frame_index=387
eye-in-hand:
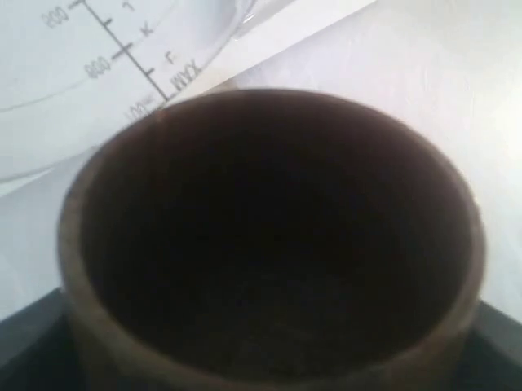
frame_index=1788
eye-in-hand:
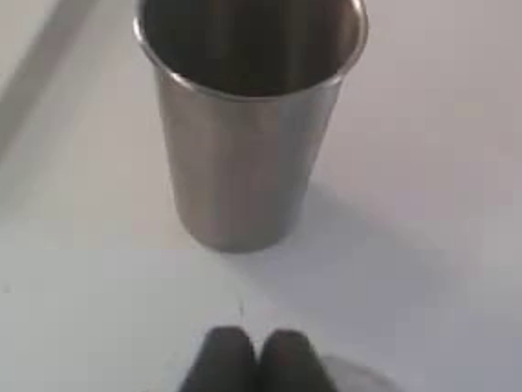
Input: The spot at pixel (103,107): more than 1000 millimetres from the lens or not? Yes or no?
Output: No
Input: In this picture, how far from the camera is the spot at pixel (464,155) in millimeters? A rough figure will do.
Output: Estimated at 461 millimetres.
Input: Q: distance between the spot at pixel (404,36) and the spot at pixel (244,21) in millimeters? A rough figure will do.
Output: Best guess: 167 millimetres.
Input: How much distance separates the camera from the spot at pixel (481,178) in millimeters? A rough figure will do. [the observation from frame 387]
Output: I'd say 777 millimetres.
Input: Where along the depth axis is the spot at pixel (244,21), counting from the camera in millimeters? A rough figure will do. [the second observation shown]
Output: Approximately 369 millimetres.
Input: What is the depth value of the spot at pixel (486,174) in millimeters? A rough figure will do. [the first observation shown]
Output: It's 784 millimetres away.
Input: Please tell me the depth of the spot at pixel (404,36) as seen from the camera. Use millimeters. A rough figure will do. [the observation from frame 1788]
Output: 511 millimetres.
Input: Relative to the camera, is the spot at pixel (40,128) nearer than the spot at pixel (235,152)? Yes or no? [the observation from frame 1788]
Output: No
